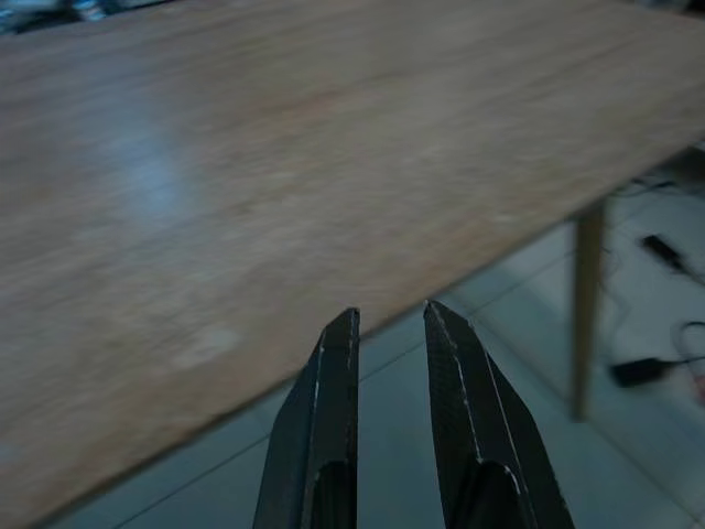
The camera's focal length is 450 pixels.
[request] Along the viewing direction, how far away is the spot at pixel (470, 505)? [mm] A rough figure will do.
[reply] It's roughly 69 millimetres from the lens.
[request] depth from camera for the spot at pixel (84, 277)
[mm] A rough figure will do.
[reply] It's about 218 millimetres away.
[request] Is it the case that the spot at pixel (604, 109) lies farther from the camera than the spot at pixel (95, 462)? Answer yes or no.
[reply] Yes.
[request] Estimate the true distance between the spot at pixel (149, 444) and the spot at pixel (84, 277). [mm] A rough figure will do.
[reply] 106 millimetres
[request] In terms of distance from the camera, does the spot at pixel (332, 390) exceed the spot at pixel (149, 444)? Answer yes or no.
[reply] No.
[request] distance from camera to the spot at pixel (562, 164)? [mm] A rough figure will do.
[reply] Roughly 258 millimetres.
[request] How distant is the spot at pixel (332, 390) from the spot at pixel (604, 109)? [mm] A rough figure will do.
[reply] Straight line: 310 millimetres.
